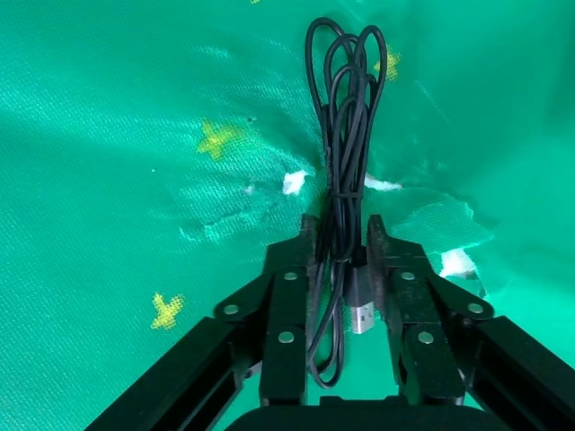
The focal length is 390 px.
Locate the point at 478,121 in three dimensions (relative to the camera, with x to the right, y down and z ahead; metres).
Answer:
(0.090, -0.044, 0.179)

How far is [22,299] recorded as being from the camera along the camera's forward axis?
5.74 inches

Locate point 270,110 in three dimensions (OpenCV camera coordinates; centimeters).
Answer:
(-0.6, -4.2, 15.8)

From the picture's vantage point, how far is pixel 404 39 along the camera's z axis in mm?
167

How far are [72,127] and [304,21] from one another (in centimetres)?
9.6

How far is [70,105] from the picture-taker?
0.144m

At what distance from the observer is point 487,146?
7.14 inches

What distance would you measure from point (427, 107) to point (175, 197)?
0.115 metres

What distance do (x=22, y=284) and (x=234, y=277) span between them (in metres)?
0.075

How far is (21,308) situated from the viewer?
146 mm

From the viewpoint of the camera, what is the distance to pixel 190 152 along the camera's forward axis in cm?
15.3

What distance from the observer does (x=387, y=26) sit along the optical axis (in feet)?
0.540

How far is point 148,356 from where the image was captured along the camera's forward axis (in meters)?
0.159

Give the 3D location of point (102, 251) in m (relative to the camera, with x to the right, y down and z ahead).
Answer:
(-0.068, 0.014, 0.149)

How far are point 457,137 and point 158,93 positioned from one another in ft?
0.427

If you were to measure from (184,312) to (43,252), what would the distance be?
0.054 meters

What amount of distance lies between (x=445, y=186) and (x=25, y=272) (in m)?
0.173

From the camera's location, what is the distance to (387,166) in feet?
0.564
